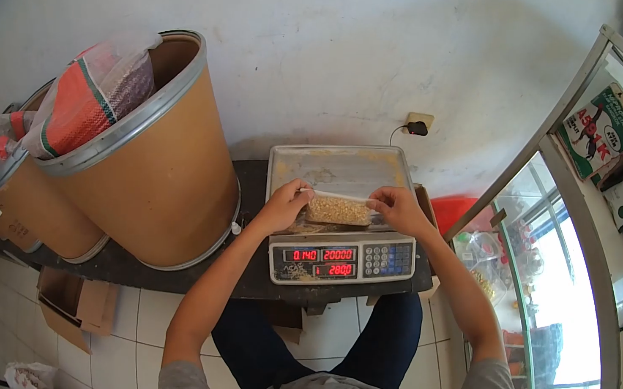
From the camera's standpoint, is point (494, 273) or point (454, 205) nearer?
point (494, 273)

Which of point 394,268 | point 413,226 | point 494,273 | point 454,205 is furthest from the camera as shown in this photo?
point 454,205

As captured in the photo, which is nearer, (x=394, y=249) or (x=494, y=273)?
(x=394, y=249)

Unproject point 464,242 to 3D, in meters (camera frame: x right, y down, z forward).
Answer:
(0.582, 0.181, 0.863)

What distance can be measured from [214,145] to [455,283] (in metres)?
0.503

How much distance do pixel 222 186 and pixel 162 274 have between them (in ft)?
0.996

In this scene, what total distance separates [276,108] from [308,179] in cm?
21.8

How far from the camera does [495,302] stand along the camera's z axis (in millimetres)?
676

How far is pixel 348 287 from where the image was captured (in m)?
0.566

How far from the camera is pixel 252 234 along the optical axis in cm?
42.9

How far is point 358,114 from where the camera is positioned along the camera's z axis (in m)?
0.667

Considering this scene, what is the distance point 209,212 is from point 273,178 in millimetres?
168

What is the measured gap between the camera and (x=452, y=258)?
0.387 m

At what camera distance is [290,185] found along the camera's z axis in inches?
19.17

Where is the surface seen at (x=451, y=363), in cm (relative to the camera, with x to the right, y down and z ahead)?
(51.8, 65.0, 73.2)

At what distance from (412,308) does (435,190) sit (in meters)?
0.545

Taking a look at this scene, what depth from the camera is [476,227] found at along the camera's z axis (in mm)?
897

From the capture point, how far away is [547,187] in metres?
0.680

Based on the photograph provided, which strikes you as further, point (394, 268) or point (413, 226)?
point (394, 268)

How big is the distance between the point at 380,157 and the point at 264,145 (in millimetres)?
354

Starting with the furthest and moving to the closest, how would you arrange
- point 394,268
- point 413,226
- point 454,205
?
point 454,205 > point 394,268 > point 413,226

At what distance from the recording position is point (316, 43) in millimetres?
499

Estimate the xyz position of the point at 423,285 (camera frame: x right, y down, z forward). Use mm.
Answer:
(276, 227, 578)
